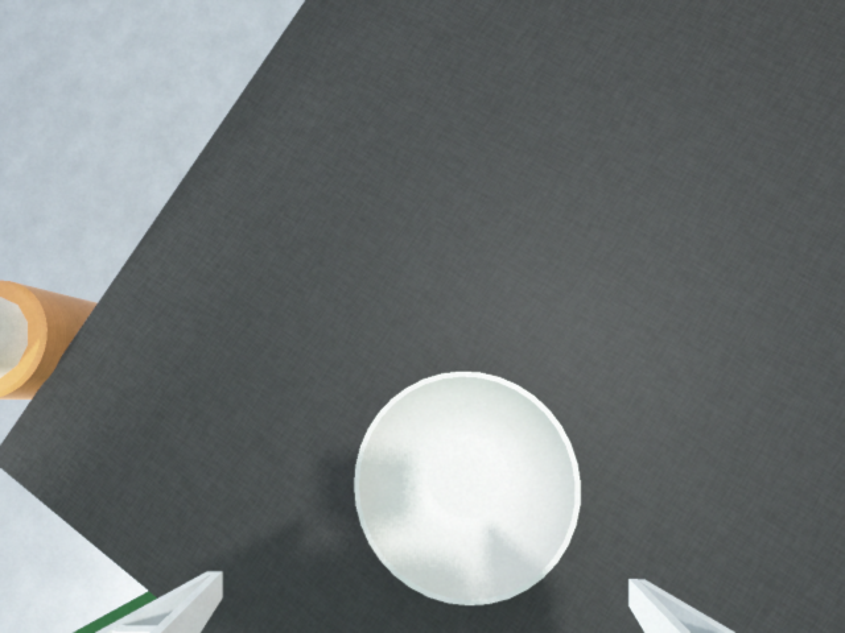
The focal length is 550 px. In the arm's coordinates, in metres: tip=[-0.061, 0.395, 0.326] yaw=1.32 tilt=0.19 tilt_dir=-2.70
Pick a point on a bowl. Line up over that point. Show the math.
Bowl: at (468, 488)
Spot straight below the gripper: (469, 467)
Gap right in the image ≈ -0.001 m
Gap up in the image ≈ -0.015 m
Image right, in the arm's axes = (cos(yaw), sin(yaw)) = (cos(1.32), sin(1.32)) = (0.248, 0.969)
Image up, in the arm's axes = (-sin(yaw), cos(yaw)) = (-0.969, 0.248)
Move = gap right × image right + gap up × image up = -0.001 × (0.248, 0.969) + (-0.015) × (-0.969, 0.248) = (0.014, -0.005) m
New position = tip + move = (-0.061, 0.395) + (0.014, -0.005) = (-0.047, 0.390) m
Distance to move = √(0.014² + (-0.005)²) = 0.015 m
Lined up to begin with (within 0.02 m)? 0.015 < 0.02, so yes
